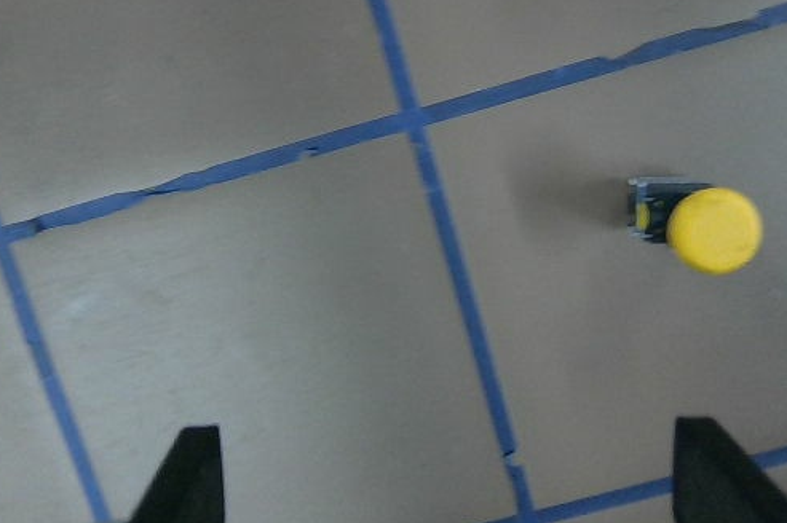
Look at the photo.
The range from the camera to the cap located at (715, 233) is 32.2 cm.
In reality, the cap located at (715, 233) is 4.0 cm wide.
